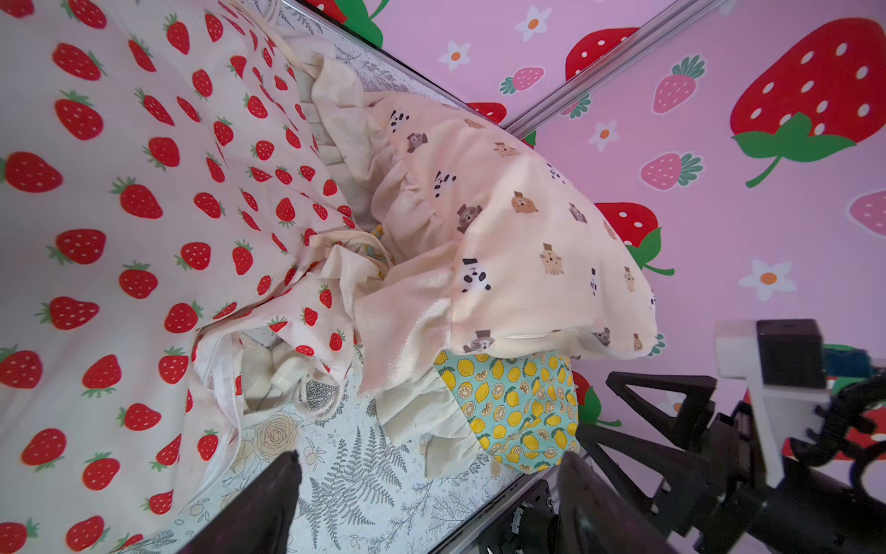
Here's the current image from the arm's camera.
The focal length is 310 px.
Operator: How far laterally do the gripper fingers have to travel to be aligned with the fabric seen at [515, 397]? Report lengths in cm.
Robot: Right 10.6 centimeters.
Operator: How far in the gripper's pointing direction does the fabric seen at [515, 397] lie beyond the fingertips? Report lengths in cm.
Robot: 23.8 centimeters.
